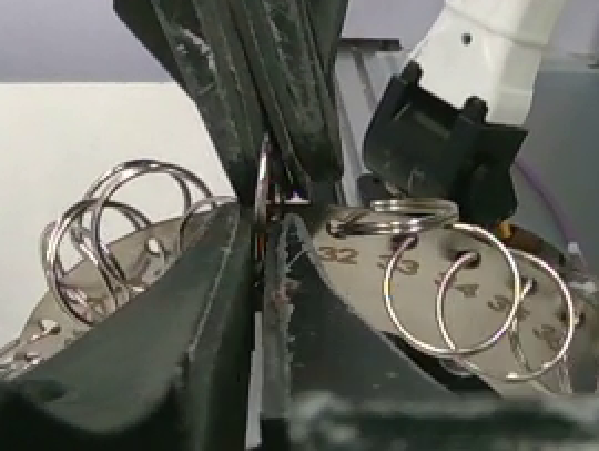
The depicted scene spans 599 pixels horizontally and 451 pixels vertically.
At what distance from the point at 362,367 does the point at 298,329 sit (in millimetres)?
12

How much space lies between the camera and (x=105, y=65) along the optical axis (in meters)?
0.814

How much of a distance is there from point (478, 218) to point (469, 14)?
119 mm

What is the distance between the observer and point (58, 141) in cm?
69.1

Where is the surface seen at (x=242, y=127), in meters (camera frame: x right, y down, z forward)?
(-0.009, -0.016, 0.142)

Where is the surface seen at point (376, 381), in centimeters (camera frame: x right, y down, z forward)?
(0.7, 1.4, 8.0)

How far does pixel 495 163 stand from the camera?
0.502 metres

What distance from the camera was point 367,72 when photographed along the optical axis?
0.801 m

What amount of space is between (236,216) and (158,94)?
632mm

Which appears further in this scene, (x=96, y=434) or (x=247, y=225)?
(x=247, y=225)

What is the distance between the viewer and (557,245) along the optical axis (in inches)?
25.00

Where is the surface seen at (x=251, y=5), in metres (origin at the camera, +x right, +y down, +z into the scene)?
(-0.008, -0.035, 0.137)

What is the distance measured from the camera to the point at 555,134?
74.5cm

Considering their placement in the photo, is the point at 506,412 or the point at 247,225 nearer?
the point at 506,412

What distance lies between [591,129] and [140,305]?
714 millimetres

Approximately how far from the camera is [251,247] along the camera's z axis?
0.404 feet

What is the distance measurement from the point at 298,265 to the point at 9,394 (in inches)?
3.16

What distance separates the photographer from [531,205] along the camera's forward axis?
2.199ft

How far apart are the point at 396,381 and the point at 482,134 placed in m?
0.418

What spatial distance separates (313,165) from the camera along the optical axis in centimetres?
14.9
